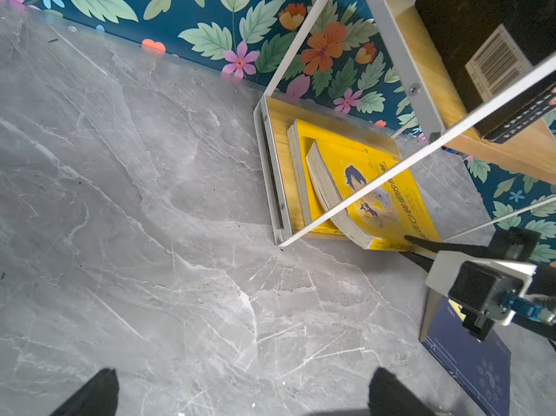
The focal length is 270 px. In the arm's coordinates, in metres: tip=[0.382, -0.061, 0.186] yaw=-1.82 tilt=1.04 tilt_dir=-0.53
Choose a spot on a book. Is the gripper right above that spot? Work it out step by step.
Book: at (389, 214)
Spot straight below the gripper: (154, 390)
Gap right in the image ≈ 0.248 m
Gap up in the image ≈ 0.181 m
Image right, in the arm's axes = (cos(yaw), sin(yaw)) = (cos(-1.82), sin(-1.82)) = (-0.247, -0.969)
Image up, in the arm's axes = (-sin(yaw), cos(yaw)) = (0.969, -0.247)
Move = gap right × image right + gap up × image up = 0.248 × (-0.247, -0.969) + 0.181 × (0.969, -0.247) = (0.114, -0.285) m
Target = tip + move = (0.382, -0.061) + (0.114, -0.285) = (0.496, -0.346) m
Length of the move = √(0.114² + (-0.285)²) = 0.307 m
Lined up (within 0.02 m)? 0.307 ≥ 0.02, so no
